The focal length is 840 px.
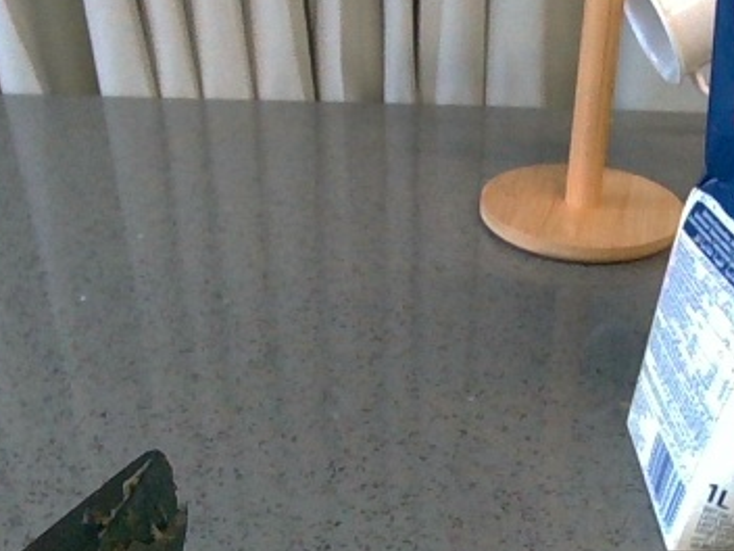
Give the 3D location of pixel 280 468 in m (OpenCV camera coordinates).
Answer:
(-0.033, 0.075, 0.326)

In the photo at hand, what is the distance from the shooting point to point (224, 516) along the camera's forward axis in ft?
0.994

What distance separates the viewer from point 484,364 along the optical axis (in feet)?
1.268

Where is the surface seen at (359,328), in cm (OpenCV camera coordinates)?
(-0.3, 2.7, 41.6)

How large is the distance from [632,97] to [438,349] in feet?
1.355

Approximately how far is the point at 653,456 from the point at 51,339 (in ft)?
0.919

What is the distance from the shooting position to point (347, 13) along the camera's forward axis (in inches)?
27.08

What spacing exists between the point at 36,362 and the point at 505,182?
30.0cm

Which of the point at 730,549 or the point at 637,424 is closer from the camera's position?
the point at 730,549

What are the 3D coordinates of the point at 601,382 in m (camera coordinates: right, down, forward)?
(0.107, 0.049, 0.372)

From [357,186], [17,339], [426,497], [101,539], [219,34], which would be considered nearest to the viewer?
[101,539]

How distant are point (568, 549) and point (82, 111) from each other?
57.5cm

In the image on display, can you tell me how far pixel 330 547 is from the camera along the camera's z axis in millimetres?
289

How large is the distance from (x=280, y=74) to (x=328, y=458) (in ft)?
1.532

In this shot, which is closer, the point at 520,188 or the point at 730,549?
the point at 730,549

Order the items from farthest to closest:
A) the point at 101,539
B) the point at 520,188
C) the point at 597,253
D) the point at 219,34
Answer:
1. the point at 219,34
2. the point at 520,188
3. the point at 597,253
4. the point at 101,539

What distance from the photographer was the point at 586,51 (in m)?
0.458

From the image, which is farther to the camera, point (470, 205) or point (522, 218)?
point (470, 205)

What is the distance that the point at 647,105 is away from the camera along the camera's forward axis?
2.332 feet

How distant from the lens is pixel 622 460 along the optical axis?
1.068ft

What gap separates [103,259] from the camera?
480 millimetres

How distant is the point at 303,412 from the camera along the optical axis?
0.357 m

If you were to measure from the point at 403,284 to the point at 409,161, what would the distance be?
0.614 feet
